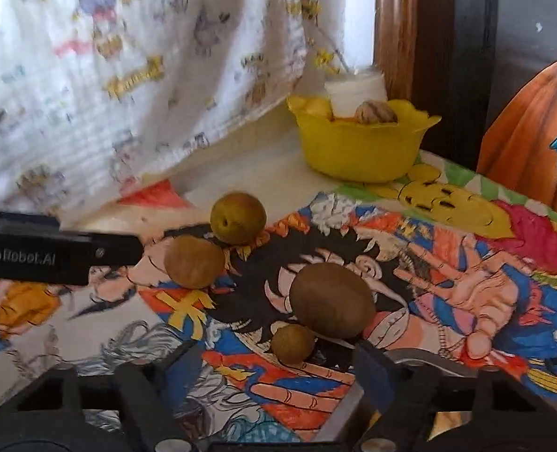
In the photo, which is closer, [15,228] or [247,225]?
[15,228]

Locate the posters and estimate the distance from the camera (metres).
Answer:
(451, 268), 0.301 metres

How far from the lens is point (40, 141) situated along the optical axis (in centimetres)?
26.1

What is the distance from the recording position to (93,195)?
33.2 cm

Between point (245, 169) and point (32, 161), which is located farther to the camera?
point (245, 169)

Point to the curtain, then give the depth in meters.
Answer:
(95, 62), 0.272 meters

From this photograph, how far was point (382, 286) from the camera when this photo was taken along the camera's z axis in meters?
0.30

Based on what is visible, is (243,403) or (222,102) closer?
(243,403)

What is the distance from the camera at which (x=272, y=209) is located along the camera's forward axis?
417 mm

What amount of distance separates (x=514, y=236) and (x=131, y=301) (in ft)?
1.41

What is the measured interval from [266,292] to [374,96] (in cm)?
29.1

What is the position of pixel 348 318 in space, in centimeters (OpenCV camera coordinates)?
(4.7, 6.1, 22.7)

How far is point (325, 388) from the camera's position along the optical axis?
0.21 m

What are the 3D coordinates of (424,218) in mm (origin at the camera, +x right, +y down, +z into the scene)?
(159, -10, 359)

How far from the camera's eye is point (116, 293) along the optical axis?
282 millimetres

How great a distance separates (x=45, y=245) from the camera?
0.13 metres

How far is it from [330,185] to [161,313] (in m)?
0.29

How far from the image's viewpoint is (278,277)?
1.002ft

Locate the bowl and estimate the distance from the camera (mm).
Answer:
(360, 146), 419 mm

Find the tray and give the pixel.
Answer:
(411, 359)

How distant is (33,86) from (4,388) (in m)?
0.25
